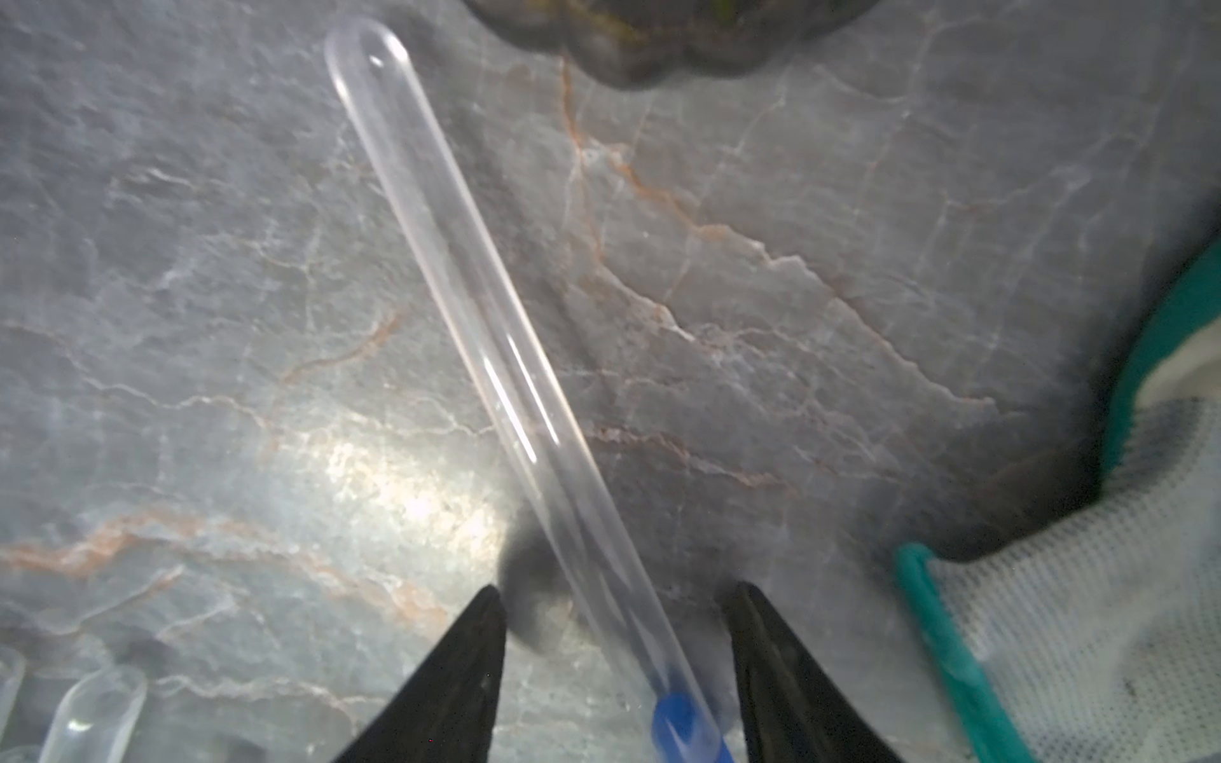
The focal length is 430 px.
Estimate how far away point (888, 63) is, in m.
0.08
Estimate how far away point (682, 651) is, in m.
0.10
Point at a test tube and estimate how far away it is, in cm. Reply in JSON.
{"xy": [375, 77], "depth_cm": 8.4}
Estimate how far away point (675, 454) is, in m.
0.09
